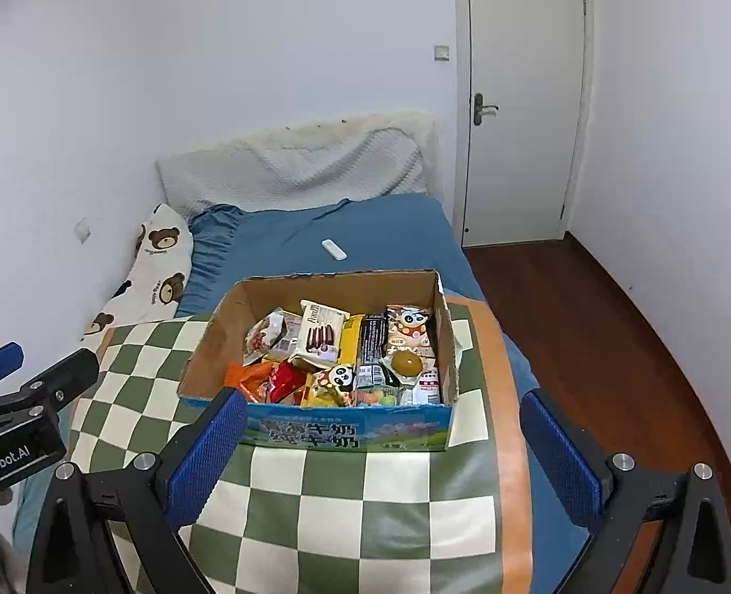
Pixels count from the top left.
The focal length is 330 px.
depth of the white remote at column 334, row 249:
138 centimeters
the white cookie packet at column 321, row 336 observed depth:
48 centimeters
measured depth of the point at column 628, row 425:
104 centimeters
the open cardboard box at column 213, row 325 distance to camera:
46 centimeters
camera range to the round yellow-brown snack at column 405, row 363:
45 centimeters
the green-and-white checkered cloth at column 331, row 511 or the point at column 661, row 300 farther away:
the point at column 661, row 300
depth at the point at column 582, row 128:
155 centimeters
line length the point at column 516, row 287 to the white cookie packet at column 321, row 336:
162 centimeters
